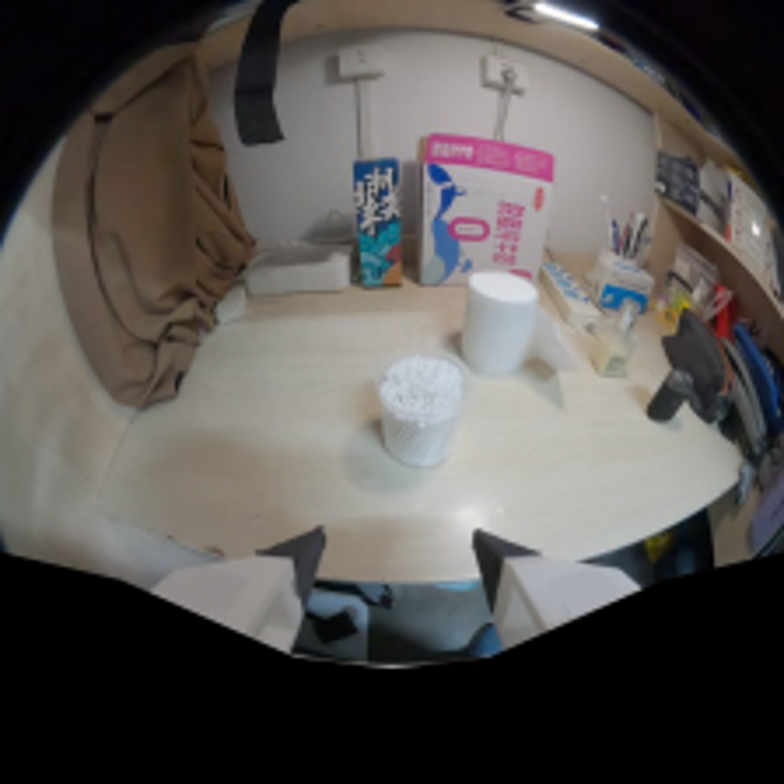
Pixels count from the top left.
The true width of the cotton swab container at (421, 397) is six centimetres.
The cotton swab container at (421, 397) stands eight centimetres high.
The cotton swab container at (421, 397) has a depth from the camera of twenty-four centimetres.
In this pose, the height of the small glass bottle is eleven centimetres.
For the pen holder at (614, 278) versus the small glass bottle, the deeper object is the pen holder.
